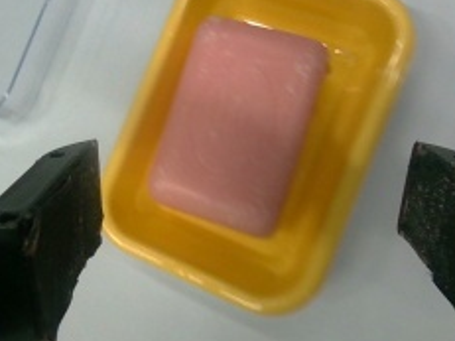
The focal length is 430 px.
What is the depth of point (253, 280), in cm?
16.2
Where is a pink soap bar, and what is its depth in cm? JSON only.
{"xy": [257, 68], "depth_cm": 16.0}
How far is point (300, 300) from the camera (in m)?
0.154
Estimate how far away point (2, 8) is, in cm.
23.4
